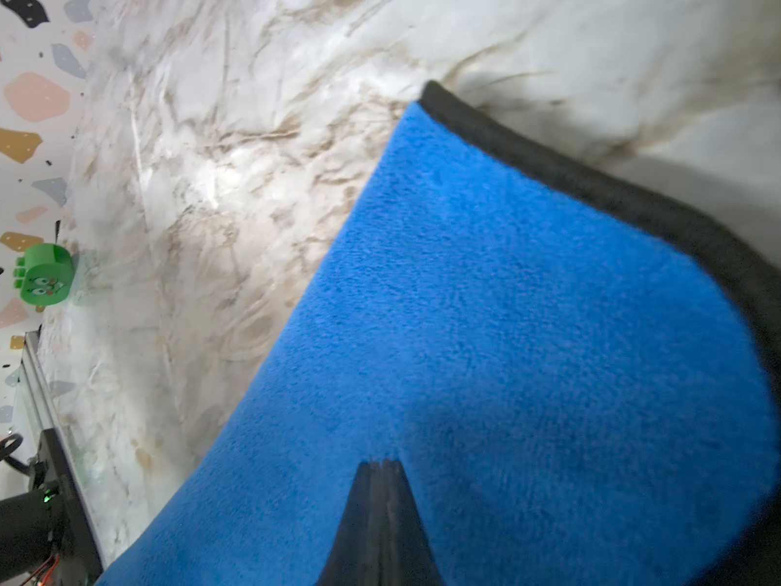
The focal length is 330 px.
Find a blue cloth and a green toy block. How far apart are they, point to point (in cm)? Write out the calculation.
Blue cloth: pixel (507, 345), depth: about 9.5 cm
Green toy block: pixel (45, 263), depth: about 35.1 cm
Offset across the image: about 39.9 cm
Depth offset = 35.1 - 9.5 = 25.6 cm
Straight-line distance = sqrt(offset across the image^2 + depth offset^2) = sqrt(39.9^2 + 25.6^2) = 47.4 cm
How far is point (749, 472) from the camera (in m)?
0.067
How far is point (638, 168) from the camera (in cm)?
8.6
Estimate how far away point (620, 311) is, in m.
0.082
